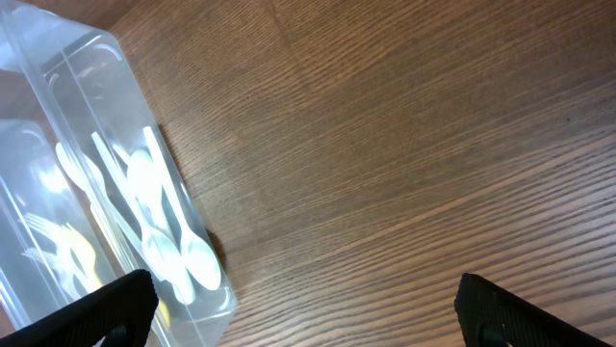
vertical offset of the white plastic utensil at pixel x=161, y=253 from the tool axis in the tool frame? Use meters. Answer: down by 0.135 m
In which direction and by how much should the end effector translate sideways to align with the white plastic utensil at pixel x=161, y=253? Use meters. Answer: left by 0.147 m
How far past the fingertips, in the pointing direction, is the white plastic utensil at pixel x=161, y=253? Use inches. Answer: about 7.1 in
